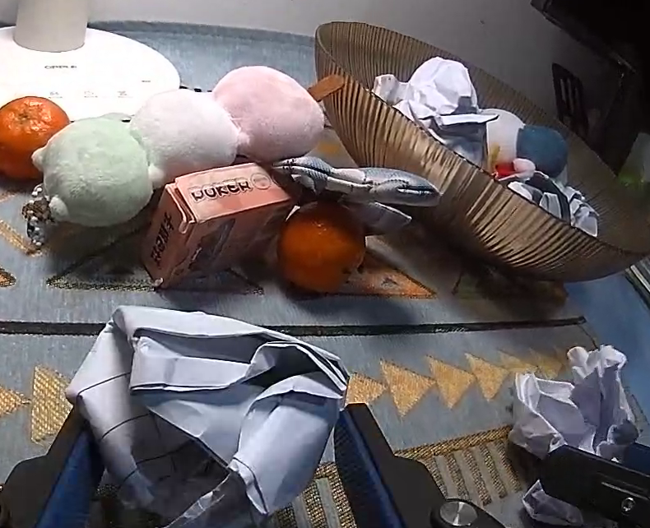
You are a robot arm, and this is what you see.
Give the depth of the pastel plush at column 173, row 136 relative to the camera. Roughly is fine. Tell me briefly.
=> I'd estimate 0.18 m.
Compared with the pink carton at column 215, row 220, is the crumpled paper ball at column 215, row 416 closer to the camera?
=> yes
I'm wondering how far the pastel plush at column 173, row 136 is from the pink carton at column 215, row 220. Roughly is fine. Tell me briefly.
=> ~0.04 m
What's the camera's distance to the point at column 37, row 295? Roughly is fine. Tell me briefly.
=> That's 0.16 m.
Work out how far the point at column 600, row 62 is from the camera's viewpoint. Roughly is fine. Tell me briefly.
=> Around 0.56 m.
